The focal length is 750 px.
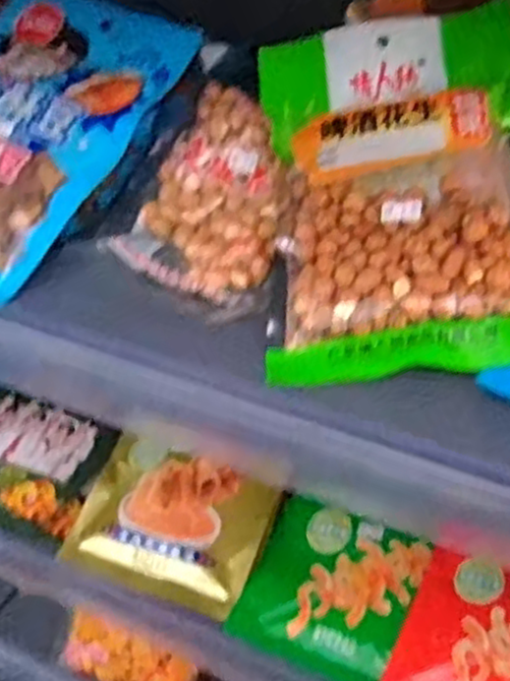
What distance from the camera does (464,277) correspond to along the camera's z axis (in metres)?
0.393

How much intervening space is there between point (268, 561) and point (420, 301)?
12.16 inches

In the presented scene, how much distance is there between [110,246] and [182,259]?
0.047m

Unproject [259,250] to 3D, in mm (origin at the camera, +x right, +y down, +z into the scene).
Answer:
(4, -55, 468)

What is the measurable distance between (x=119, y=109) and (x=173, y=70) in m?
0.048

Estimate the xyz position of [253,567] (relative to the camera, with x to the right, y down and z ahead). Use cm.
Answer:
(-0.1, 18.7, 60.6)

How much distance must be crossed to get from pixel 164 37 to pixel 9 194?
15.7 cm

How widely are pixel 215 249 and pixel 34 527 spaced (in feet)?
1.055

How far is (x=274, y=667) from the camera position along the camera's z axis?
0.562 m

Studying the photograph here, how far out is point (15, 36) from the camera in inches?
22.65

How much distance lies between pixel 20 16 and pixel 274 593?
0.484 meters

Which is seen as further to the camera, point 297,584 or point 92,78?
point 297,584

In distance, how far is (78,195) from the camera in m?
0.498

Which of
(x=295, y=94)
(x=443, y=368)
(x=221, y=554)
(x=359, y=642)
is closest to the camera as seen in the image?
(x=443, y=368)

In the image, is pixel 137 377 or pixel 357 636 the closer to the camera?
pixel 137 377

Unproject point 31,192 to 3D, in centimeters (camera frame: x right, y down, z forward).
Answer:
(-14.1, -9.3, 49.4)

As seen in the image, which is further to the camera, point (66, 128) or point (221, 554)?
point (221, 554)

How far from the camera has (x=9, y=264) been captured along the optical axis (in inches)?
18.99

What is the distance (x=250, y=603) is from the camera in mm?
585

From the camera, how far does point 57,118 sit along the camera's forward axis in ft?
1.695

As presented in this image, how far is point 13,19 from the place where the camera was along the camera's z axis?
59.0cm

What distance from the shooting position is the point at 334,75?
0.477m

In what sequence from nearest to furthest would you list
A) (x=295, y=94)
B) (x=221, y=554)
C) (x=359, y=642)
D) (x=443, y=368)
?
(x=443, y=368) < (x=295, y=94) < (x=359, y=642) < (x=221, y=554)
